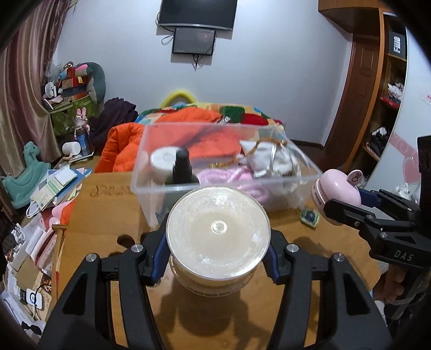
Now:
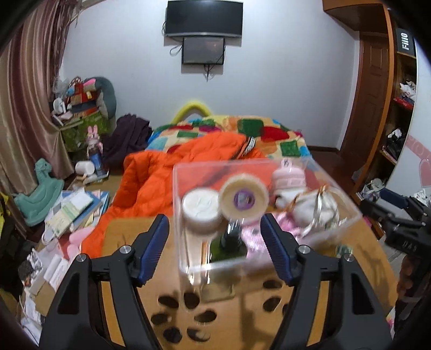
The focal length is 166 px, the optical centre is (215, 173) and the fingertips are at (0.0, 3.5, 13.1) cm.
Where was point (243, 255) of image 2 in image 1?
[194, 182]
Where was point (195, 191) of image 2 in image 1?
[164, 148]
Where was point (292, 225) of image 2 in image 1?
[250, 175]
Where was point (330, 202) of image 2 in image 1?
[290, 157]
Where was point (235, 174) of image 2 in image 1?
[203, 139]
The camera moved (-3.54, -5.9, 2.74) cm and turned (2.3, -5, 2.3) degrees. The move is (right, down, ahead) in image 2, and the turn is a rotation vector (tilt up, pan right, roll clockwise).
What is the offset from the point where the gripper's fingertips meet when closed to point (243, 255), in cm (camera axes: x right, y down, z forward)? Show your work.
Same point in image 1: (194, 182)
Lens distortion: too large to triangulate
Estimated depth ~ 15.4 cm
Right of the camera ~ 2.9 cm
Down from the camera ~ 8.4 cm
Offset = (right, down, depth) - fingertips = (2.9, 8.4, 15.4) - (0.0, 3.5, 13.1) = (2.9, 4.9, 2.3) cm
Between the fingers? no
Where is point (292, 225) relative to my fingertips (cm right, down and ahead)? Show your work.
Same point in image 1: (250, 175)
Lens distortion: too large to triangulate
Estimated depth ~ 21.0 cm
Right of the camera ~ 10.9 cm
Down from the camera ~ 7.4 cm
Offset = (right, down, depth) - fingertips = (10.9, 7.4, 21.0) - (0.0, 3.5, 13.1) = (10.9, 3.9, 7.9) cm
Between the fingers? no
